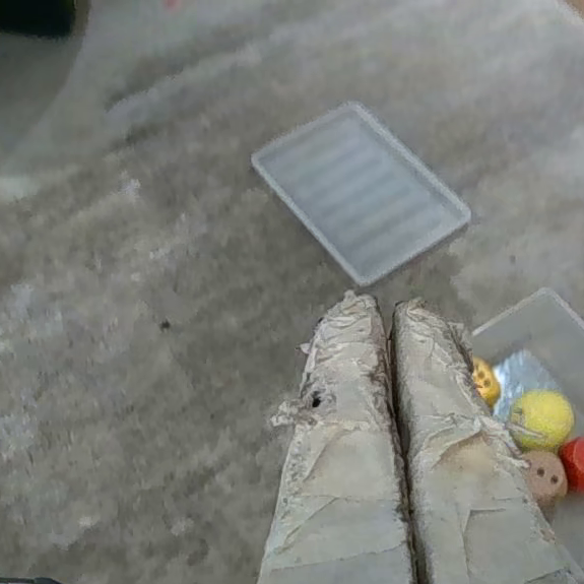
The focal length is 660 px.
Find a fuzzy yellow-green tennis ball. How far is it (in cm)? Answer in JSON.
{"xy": [541, 414], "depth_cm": 67.2}
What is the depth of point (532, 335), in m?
0.77
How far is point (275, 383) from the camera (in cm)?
76.9
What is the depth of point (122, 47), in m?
1.05
